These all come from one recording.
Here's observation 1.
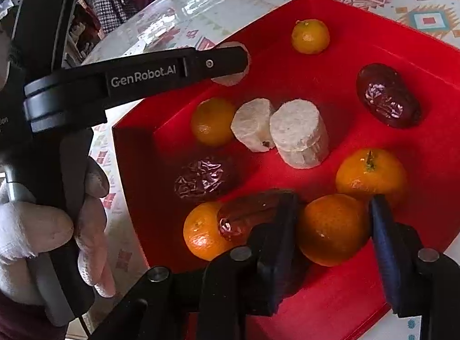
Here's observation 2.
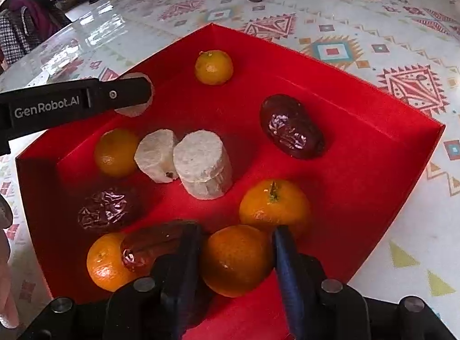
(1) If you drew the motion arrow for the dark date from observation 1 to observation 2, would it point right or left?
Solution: left
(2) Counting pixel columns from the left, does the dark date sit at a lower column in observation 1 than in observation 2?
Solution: no
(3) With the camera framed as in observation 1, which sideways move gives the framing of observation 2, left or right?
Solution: right
